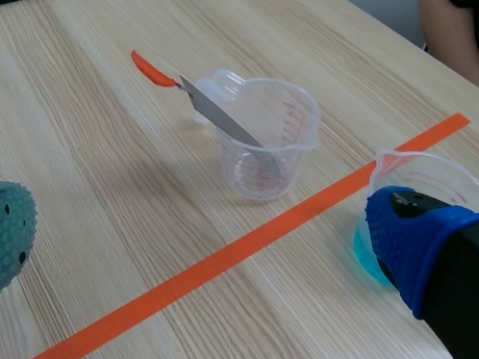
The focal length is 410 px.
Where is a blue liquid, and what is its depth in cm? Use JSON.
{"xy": [366, 258], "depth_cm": 34.9}
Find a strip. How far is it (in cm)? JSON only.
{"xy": [83, 341], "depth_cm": 31.6}
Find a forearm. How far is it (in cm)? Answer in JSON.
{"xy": [447, 24], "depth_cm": 69.0}
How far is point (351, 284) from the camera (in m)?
0.356
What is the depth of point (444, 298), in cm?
8.6
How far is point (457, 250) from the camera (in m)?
0.081
